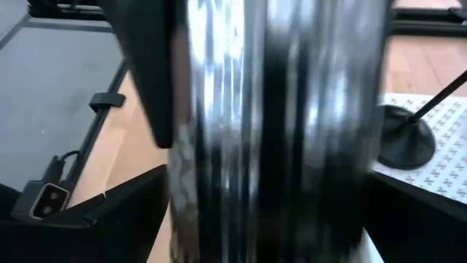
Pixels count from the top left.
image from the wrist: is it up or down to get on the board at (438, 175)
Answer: down
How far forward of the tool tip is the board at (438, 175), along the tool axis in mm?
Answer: 80mm
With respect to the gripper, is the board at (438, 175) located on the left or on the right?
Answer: right
